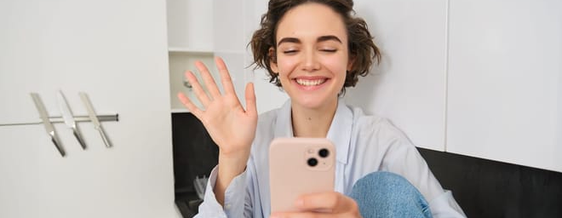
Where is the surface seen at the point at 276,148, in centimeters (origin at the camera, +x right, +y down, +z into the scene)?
(-1, 5, 36)

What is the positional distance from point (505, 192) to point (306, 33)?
56 cm

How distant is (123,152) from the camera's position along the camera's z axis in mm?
1387

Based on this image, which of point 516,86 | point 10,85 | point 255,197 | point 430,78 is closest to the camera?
point 516,86

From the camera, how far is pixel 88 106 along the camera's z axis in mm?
1300

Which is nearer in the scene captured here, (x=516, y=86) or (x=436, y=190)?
(x=516, y=86)

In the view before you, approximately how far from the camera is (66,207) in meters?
1.31

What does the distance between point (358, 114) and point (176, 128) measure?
1188 millimetres

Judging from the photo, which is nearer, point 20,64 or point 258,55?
point 258,55

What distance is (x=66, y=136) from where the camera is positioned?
50.9 inches

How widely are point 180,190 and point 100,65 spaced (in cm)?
75

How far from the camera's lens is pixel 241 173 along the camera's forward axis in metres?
0.59

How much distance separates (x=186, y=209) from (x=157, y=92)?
21.7 inches

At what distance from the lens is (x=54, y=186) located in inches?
50.7

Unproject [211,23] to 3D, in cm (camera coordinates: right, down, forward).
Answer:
(-38, -47, 167)

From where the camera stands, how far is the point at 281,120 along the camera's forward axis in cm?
79

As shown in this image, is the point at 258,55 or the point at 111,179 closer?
the point at 258,55

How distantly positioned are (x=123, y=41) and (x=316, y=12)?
104 cm

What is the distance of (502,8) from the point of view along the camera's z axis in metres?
0.42

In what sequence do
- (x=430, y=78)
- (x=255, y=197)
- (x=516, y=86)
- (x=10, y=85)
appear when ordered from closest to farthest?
(x=516, y=86) → (x=430, y=78) → (x=255, y=197) → (x=10, y=85)

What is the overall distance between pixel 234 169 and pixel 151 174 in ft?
3.37

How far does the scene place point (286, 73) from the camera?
2.11ft

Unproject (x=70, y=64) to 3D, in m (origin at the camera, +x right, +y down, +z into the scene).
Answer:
(-0.87, -0.19, 1.27)
